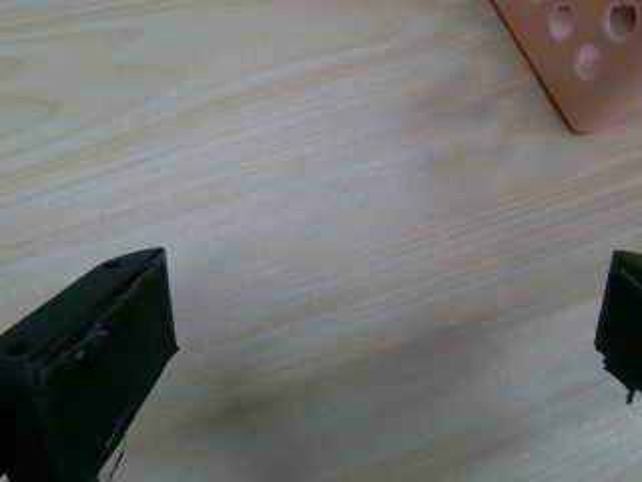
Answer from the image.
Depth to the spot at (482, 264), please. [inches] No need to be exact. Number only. 5
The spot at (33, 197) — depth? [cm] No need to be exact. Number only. 14
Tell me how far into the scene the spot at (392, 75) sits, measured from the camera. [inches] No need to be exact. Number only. 6
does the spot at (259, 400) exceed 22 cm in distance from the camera no
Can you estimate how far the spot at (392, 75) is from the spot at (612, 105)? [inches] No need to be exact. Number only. 3
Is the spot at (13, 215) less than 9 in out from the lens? yes
